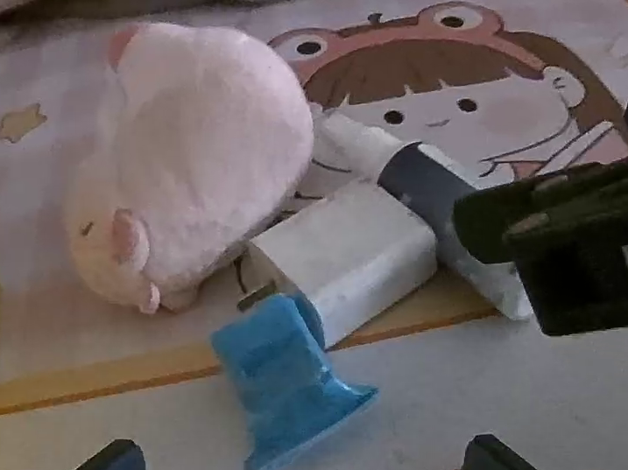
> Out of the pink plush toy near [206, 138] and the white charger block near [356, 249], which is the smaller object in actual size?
The white charger block
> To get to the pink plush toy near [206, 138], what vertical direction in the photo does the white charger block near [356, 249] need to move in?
Up
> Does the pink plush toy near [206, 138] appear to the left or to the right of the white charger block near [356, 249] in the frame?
Left
